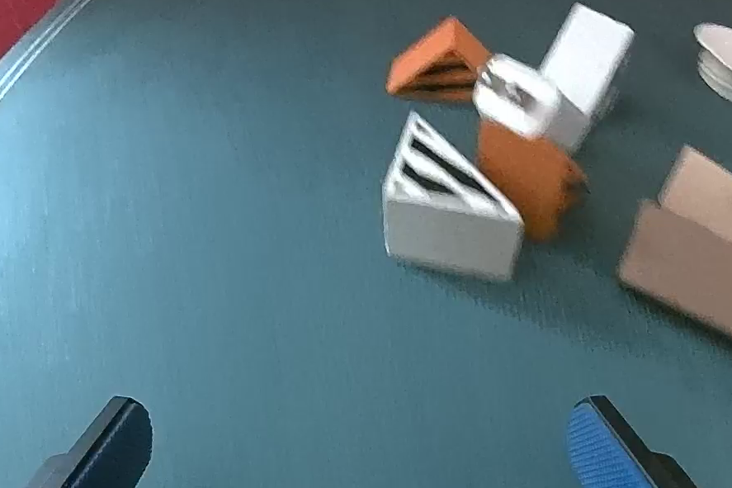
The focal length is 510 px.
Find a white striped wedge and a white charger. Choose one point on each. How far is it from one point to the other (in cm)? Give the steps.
White striped wedge: pixel (447, 210), depth ≈ 15.1 cm
White charger: pixel (517, 98), depth ≈ 17.1 cm
Offset across the image ≈ 5.1 cm
Depth offset = 17.1 - 15.1 = 2.0 cm
Straight-line distance = √(offset across the image² + depth offset²) = √(5.1² + 2.0²) = 5.5 cm
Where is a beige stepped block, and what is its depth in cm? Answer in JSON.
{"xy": [707, 251], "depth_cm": 14.1}
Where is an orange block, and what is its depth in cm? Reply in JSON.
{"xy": [530, 177], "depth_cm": 16.4}
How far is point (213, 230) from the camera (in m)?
0.192
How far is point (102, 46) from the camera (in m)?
0.323
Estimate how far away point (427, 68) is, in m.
0.227
